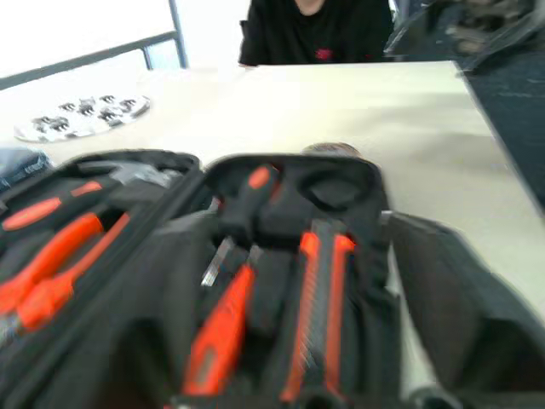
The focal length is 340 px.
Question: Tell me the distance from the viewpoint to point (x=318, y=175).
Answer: 10.4in.

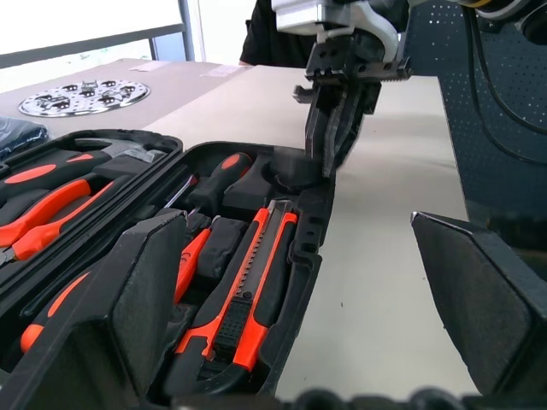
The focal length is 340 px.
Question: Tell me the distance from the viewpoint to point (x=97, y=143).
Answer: 13.3in.

